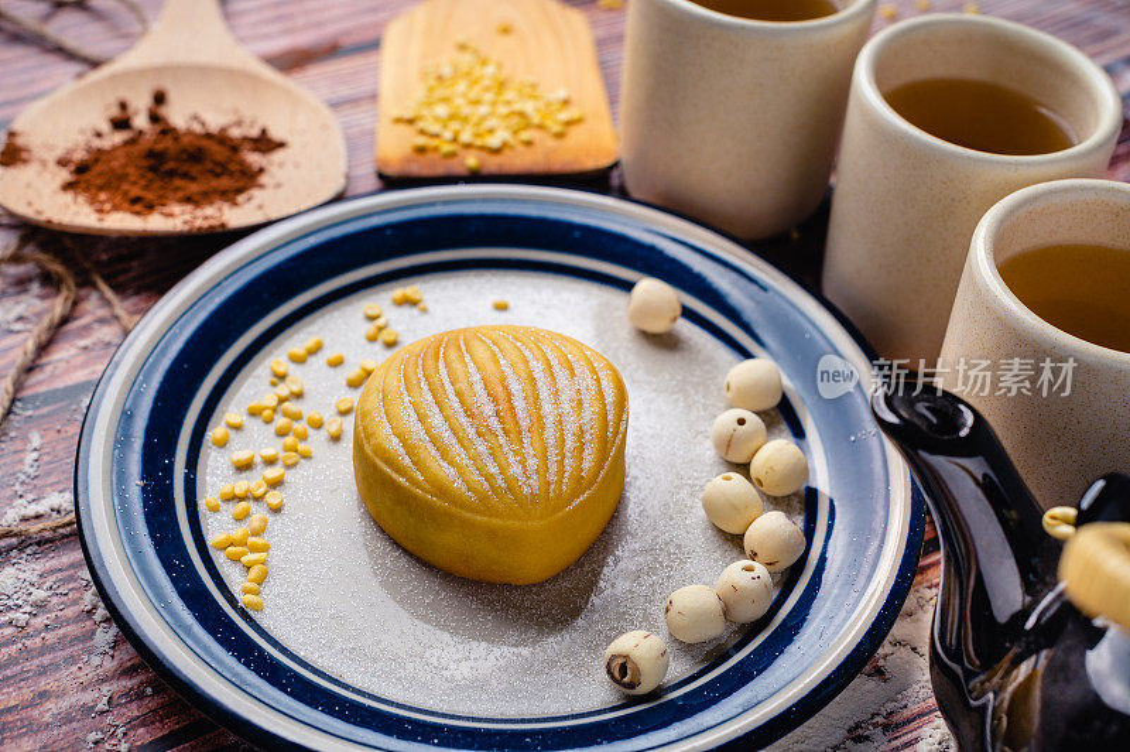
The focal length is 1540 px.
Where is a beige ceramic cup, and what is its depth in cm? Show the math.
Position in the image: (937, 175)
Edge pixels: (849, 317), (1033, 31)
Size in the image = √((1033 - 849)² + (317 - 31)²) = 340 px
Physical size ≈ 7.9 cm
Distance from the camera = focal length × physical size / size in the image = 1540 × 7.9 / 340 = 35.8 cm
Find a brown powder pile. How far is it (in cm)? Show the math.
Position in the image: (165, 164)
Edge pixels: (64, 167), (284, 144)
Size in the image = √((284 - 64)² + (167 - 144)²) = 221 px
Physical size ≈ 6.0 cm
Distance from the camera = focal length × physical size / size in the image = 1540 × 6.0 / 221 = 41.8 cm
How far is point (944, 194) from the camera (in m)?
0.340
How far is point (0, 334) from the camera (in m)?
0.388
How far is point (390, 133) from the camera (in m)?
0.436
